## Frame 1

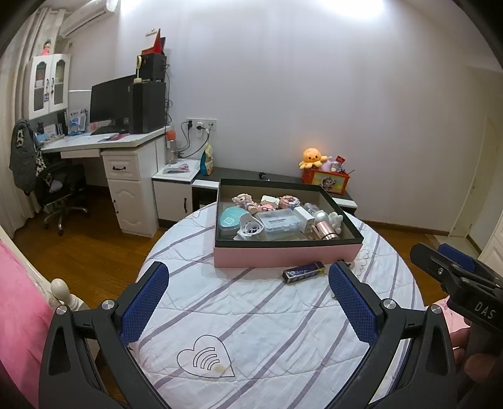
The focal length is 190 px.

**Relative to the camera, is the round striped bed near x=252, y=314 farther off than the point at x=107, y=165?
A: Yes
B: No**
B

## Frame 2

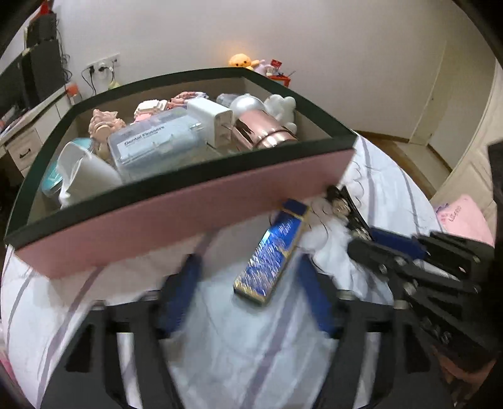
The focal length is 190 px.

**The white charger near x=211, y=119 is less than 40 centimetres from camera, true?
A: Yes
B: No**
A

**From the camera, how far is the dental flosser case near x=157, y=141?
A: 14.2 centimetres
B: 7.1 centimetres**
A

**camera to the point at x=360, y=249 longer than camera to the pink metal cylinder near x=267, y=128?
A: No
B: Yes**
A

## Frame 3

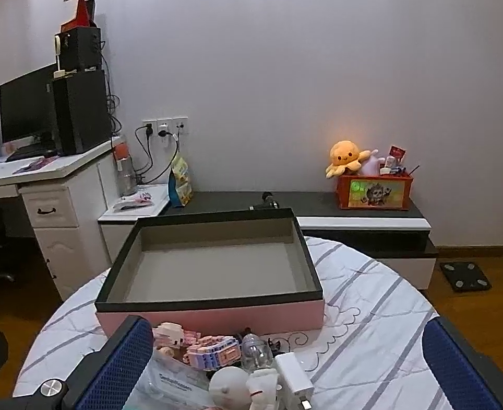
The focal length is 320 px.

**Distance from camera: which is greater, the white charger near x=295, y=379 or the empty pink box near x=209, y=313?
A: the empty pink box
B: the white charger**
A

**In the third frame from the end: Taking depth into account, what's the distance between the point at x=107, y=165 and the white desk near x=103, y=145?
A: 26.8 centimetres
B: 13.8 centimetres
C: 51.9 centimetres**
B

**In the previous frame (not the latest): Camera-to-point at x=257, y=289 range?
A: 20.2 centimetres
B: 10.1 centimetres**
B

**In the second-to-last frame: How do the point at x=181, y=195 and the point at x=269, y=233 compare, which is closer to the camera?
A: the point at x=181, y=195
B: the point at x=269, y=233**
A

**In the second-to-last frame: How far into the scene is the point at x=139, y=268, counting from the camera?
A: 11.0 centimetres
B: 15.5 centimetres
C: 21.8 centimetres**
A

